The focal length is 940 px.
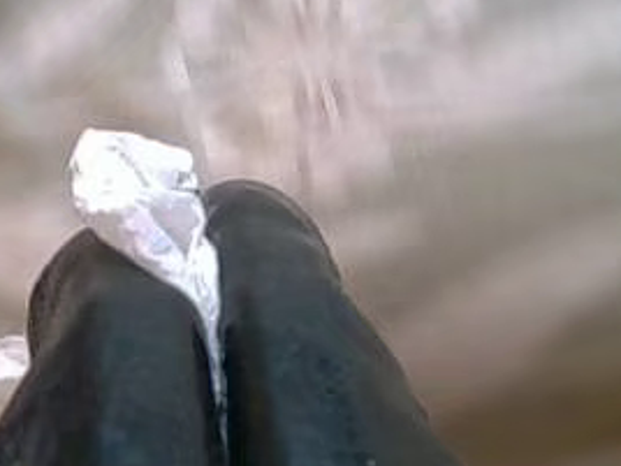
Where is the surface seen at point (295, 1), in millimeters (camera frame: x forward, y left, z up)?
(184, 4, 43)

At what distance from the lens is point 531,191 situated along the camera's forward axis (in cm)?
17.8

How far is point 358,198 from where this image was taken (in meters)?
0.176

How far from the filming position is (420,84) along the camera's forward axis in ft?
0.594

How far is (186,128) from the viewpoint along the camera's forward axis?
0.177m

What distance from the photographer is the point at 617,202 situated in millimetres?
179

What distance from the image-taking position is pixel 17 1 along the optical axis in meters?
0.181

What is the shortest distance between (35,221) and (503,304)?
87mm

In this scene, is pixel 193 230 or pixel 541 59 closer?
pixel 193 230

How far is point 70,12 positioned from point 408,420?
136 millimetres

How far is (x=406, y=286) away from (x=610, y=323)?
0.037 metres

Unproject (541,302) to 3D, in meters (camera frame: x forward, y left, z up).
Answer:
(0.175, -0.041, -0.013)

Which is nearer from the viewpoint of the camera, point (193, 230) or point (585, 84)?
point (193, 230)

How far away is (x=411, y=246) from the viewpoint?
174 millimetres

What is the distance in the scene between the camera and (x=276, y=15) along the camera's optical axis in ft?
0.601

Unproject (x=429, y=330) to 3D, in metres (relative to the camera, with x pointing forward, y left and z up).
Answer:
(0.173, -0.021, -0.018)

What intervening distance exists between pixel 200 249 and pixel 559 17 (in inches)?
4.92

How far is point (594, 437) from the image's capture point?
18.0 cm

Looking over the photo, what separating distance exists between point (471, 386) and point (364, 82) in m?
0.059

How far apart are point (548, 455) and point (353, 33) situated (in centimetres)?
8.7
